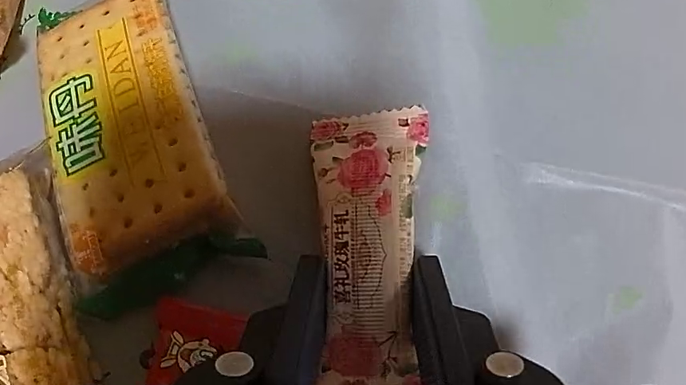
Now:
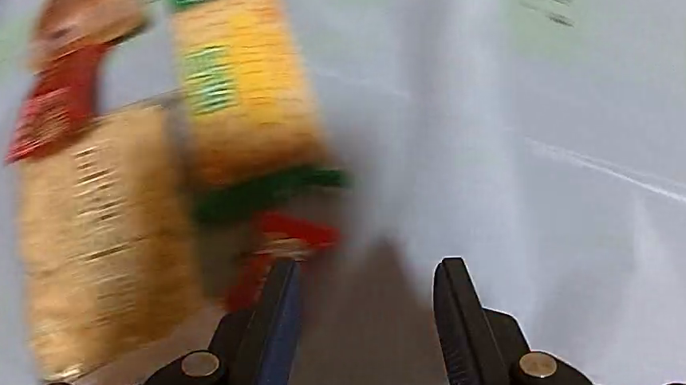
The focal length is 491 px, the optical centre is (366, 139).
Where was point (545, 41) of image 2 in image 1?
[528, 15]
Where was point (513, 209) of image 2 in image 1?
[505, 264]
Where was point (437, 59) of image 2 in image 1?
[382, 55]
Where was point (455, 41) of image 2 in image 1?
[406, 27]
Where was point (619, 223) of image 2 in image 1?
[648, 263]
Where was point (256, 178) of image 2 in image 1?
[144, 259]
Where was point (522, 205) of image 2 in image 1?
[516, 256]
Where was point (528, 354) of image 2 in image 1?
on the gripper
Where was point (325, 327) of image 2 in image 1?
out of view
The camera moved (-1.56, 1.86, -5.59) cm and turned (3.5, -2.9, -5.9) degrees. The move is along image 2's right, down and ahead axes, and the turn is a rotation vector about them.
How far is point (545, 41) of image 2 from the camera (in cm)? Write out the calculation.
Same point in image 1: (528, 15)
Lens distortion: too large to triangulate
Depth by eye ≈ 21.0 cm
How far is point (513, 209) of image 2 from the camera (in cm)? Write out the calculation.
Same point in image 1: (505, 264)
Lens distortion: small
Without the rotation = (505, 264) rotated by (-3.5, 2.9, 5.9) degrees = (519, 314)
Disparity in y = 314 - 209 = 105 px
Pixels from centre = 314 - 139 = 175 px
Depth = (focal length * move down - pixels from centre * move ahead) / disparity = (491 * 1.86 - 175 * (-5.59)) / 105 = (913.26 - (-978.25)) / 105 = 1891.51 / 105 = 18.0 cm
